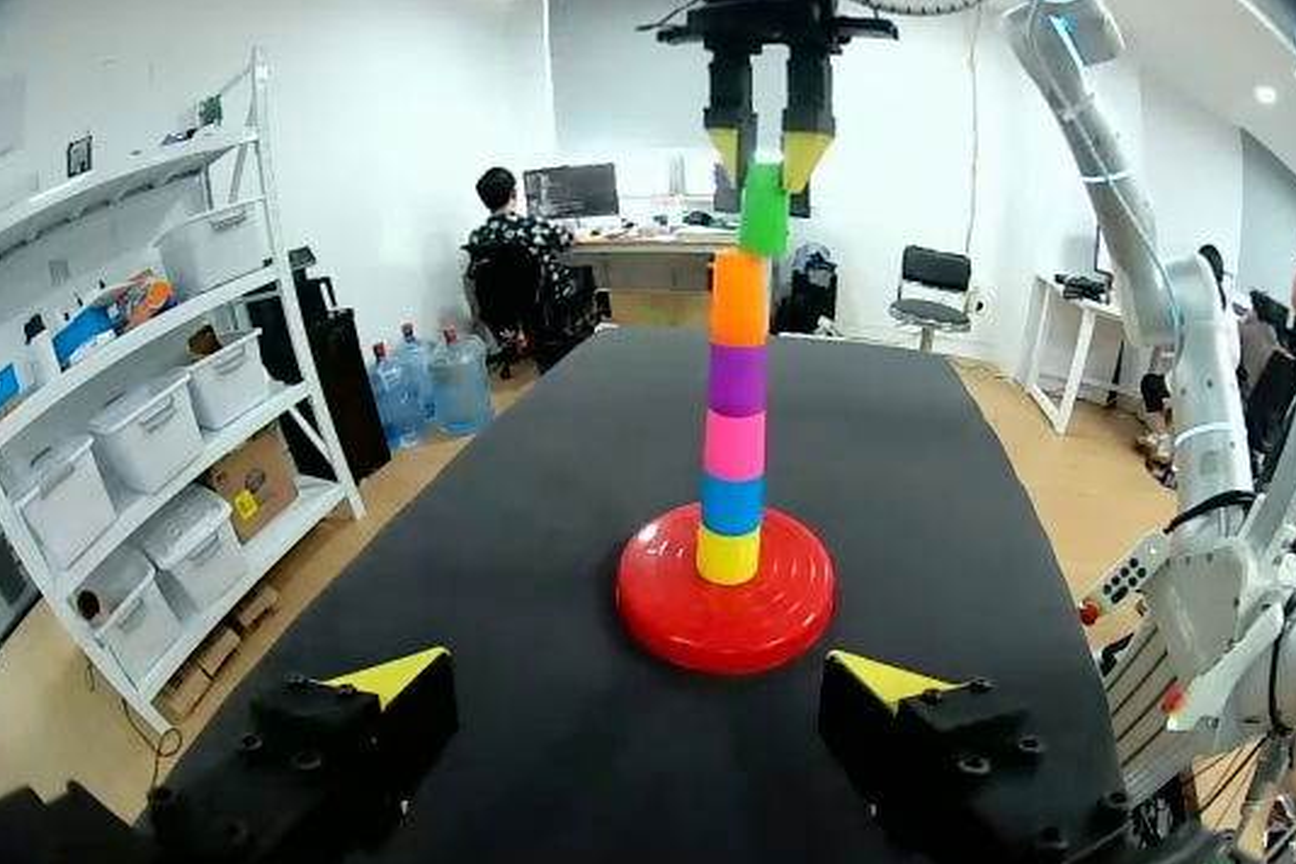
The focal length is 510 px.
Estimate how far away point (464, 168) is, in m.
2.53
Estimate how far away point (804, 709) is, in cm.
29.8
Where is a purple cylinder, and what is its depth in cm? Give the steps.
Position in the image: (739, 370)
Edges: (737, 348), (737, 416)
Size in the image = 416 − 348 = 68 px
Actual size ≈ 4.1 cm
Distance = focal length × actual size / size in the image = 510 × 4.1 / 68 = 30.8 cm
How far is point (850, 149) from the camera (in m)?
2.49
